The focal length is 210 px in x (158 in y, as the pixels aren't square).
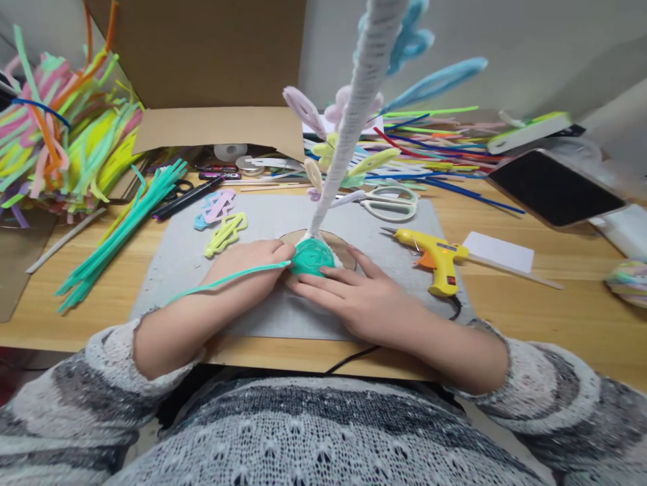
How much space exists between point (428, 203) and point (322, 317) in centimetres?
31.7

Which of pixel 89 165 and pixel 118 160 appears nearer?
pixel 89 165

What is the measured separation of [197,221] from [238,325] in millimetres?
216

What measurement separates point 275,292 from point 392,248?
20.0 centimetres

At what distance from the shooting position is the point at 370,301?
0.23 m

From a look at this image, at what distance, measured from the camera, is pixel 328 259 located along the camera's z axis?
0.985ft

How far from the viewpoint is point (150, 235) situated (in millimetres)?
300

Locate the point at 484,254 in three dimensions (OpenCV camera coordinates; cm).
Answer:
(23.5, 2.3, 37.1)

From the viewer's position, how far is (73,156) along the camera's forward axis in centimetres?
26.9

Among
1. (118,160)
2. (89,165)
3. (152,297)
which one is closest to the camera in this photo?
(152,297)

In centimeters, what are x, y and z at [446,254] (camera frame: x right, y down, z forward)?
(16.6, 2.2, 33.6)

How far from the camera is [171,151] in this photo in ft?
1.24

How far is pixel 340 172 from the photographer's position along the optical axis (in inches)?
7.52

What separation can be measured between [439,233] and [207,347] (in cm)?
39.4

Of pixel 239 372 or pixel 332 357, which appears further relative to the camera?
pixel 239 372

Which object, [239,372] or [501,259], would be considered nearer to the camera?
[239,372]

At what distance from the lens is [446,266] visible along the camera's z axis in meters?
0.33

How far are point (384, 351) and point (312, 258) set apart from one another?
0.16 m

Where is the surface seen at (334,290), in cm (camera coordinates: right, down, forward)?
(1.0, 6.7, 23.3)

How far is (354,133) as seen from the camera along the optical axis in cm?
15.0

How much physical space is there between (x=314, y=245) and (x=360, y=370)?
0.20 metres

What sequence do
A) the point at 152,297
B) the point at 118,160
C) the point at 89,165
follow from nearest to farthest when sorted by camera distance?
the point at 152,297
the point at 89,165
the point at 118,160

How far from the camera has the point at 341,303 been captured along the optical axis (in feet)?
0.73
